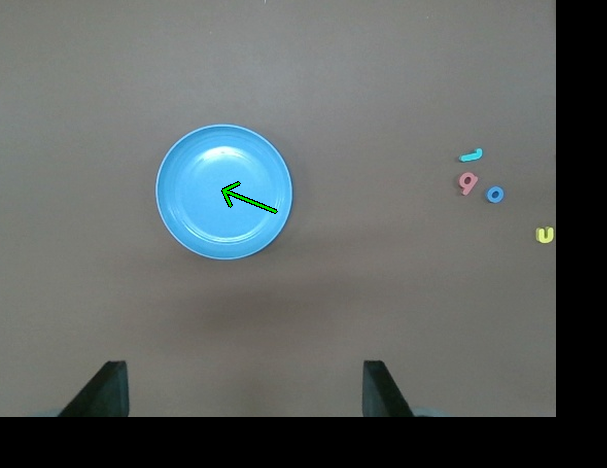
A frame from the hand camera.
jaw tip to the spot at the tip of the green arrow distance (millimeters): 447
